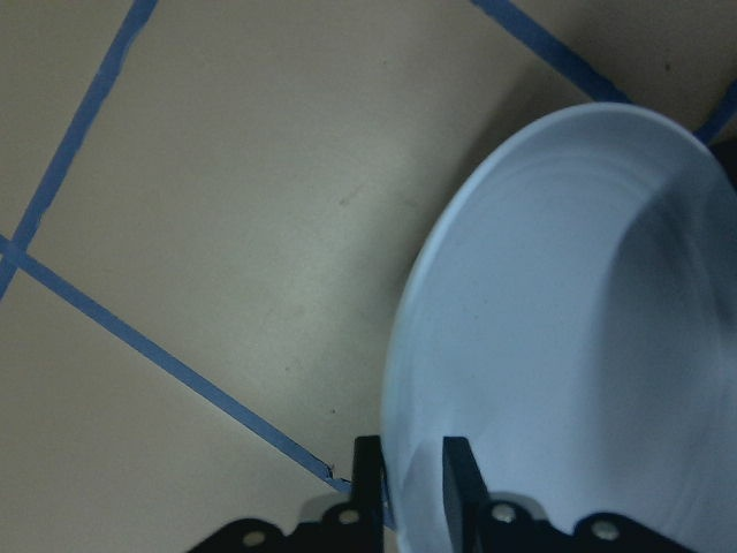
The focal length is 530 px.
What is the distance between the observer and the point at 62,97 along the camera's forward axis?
255 millimetres

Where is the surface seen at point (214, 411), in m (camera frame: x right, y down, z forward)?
(-0.085, 0.072, 0.289)

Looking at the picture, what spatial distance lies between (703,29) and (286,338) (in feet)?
0.759

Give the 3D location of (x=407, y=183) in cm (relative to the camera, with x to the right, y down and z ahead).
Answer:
(1.6, -4.4, 24.8)

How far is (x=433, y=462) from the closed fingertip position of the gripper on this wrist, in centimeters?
3.1

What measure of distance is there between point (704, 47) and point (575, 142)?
0.090 metres

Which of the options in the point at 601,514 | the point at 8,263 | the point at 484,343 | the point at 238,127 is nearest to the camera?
the point at 601,514

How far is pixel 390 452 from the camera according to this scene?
0.513 feet

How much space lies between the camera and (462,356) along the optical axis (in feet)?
0.659

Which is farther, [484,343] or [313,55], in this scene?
[313,55]

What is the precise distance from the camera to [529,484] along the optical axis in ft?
0.715

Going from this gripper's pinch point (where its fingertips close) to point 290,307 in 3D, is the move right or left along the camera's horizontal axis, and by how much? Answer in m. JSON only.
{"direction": "left", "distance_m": 0.053}

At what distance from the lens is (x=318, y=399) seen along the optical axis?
0.921ft

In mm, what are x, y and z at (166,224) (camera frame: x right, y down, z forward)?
(-102, -27, 265)

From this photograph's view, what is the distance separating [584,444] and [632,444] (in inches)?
0.91

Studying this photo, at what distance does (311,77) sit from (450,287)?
0.120 meters

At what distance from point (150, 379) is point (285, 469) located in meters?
0.088

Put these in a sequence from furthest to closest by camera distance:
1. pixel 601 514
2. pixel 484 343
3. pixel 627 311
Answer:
pixel 627 311
pixel 484 343
pixel 601 514

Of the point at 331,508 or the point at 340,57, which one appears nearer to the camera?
the point at 331,508

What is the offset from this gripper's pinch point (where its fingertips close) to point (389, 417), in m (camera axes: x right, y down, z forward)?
(-0.007, -0.013, 0.009)

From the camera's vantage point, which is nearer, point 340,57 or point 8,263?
point 340,57

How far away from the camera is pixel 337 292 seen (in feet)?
0.869

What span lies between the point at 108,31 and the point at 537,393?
0.250 m

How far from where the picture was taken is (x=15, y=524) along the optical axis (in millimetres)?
324

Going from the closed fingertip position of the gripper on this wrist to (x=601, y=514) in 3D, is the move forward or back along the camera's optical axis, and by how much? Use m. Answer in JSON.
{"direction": "back", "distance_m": 0.052}

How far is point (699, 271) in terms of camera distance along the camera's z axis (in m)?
0.225

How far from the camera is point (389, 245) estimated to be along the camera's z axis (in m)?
0.256
